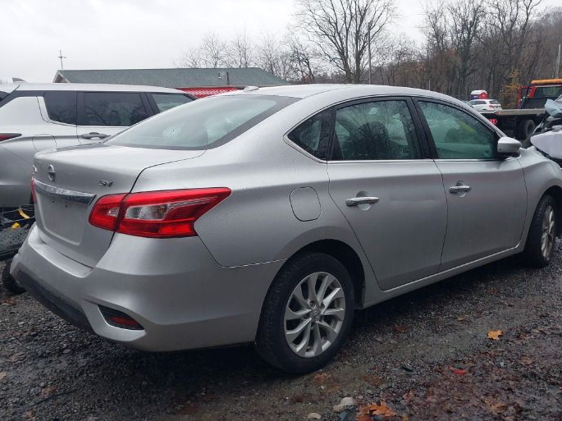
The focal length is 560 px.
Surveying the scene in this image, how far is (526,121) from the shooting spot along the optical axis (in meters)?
13.9

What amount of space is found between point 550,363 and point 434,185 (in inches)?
52.2

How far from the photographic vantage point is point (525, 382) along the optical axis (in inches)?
120

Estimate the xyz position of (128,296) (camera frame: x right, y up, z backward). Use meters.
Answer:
(-0.70, -0.40, -2.58)

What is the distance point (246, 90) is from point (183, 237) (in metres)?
1.75

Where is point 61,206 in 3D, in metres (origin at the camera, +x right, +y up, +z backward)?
(-1.19, 0.02, -3.06)

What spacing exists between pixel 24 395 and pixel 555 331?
130 inches

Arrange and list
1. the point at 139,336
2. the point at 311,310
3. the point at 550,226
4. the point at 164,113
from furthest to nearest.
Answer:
the point at 550,226 → the point at 164,113 → the point at 311,310 → the point at 139,336

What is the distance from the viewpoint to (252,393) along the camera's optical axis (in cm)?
303

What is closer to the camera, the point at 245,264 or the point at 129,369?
the point at 245,264

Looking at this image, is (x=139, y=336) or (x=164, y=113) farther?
(x=164, y=113)

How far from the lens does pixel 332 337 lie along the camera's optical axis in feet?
10.7

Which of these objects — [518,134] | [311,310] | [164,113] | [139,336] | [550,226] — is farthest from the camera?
[518,134]

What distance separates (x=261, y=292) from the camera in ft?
9.32

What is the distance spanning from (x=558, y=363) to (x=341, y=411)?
4.59 feet

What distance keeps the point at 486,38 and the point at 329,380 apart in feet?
164

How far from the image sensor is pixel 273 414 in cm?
282

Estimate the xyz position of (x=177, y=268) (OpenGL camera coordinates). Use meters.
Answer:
(-0.48, -0.27, -2.59)

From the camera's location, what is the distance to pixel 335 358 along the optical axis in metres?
3.41

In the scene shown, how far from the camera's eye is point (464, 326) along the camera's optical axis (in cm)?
386

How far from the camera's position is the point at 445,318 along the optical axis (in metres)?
4.03

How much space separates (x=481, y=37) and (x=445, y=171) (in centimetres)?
4873
